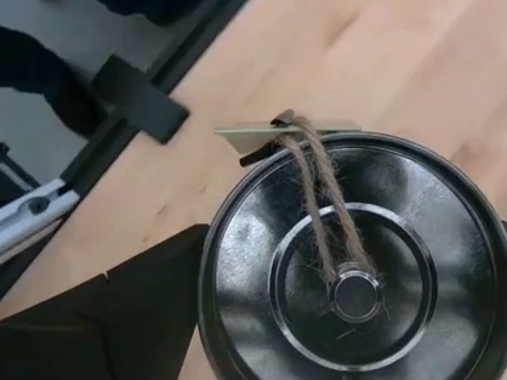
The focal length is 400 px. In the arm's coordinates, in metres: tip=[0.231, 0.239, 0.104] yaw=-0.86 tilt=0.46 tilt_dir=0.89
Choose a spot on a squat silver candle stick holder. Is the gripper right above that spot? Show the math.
Squat silver candle stick holder: pixel (357, 273)
Where the gripper would land: (347, 240)
Offset right in the picture: about 0.002 m
Offset up in the picture: about -0.006 m
Picture right, in the arm's axes = (cos(yaw), sin(yaw)) = (cos(-0.86), sin(-0.86)) = (0.652, -0.758)
Picture up, in the arm's axes = (-sin(yaw), cos(yaw)) = (0.758, 0.652)
Move = offset right * picture right + offset up * picture up = 0.002 * (0.652, -0.758) + (-0.006) * (0.758, 0.652) = (-0.003, -0.005) m
Target = tip + move = (0.231, 0.239) + (-0.003, -0.005) = (0.228, 0.234) m
Distance to move = sqrt((-0.003)^2 + (-0.005)^2) = 0.006 m
Lined up (within 0.02 m)? 0.006 < 0.02, so yes
